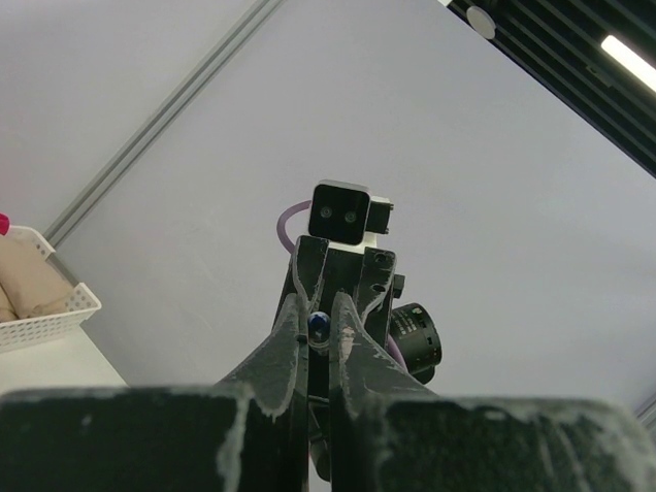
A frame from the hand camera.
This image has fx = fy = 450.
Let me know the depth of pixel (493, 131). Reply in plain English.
Judging by eye, pixel (493, 131) is 32.1 in from the camera.
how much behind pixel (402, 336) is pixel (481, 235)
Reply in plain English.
Along the optical axis, pixel (481, 235) is offset behind pixel (402, 336) by 18.1 in.
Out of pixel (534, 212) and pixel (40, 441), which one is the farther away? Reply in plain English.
Between pixel (534, 212) and pixel (40, 441), the object deeper in the scene is pixel (534, 212).
